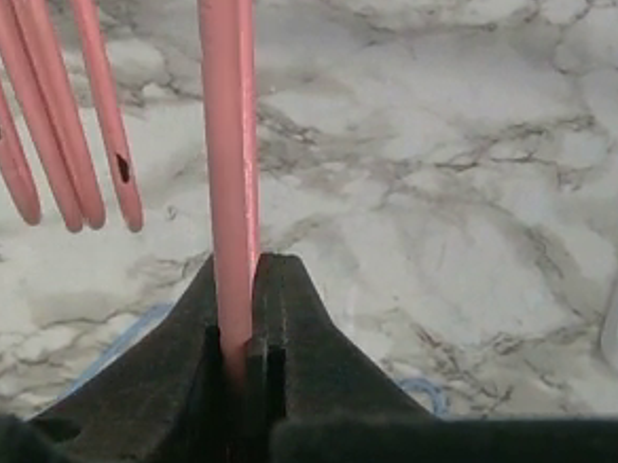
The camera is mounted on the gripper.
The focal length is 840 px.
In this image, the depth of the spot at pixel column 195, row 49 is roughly 21.0 in.
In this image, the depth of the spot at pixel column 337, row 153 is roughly 21.5 in.
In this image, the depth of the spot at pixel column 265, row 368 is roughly 3.7 in.
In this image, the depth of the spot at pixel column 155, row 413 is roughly 3.1 in.
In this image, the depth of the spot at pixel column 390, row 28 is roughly 22.2 in.
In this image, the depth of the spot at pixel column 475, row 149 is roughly 22.3 in.
